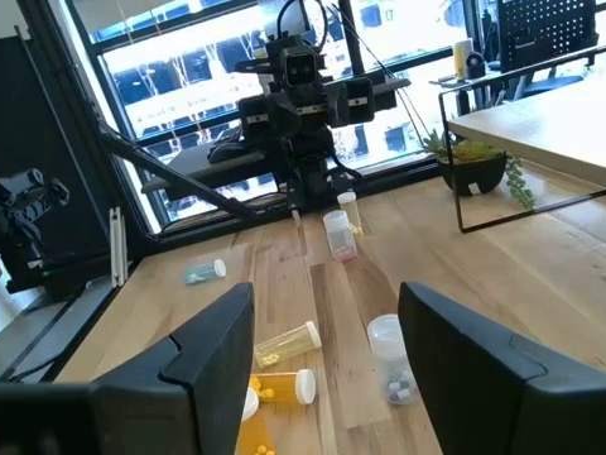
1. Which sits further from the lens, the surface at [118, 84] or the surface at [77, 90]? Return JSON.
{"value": "surface at [118, 84]"}
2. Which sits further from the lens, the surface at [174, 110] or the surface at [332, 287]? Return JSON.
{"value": "surface at [174, 110]"}
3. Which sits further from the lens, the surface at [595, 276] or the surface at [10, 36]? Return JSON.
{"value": "surface at [10, 36]"}
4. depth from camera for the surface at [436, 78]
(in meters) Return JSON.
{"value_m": 2.75}
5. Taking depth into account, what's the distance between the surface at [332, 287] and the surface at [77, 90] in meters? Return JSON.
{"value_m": 0.53}
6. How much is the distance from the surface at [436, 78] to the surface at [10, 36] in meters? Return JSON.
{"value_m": 2.40}
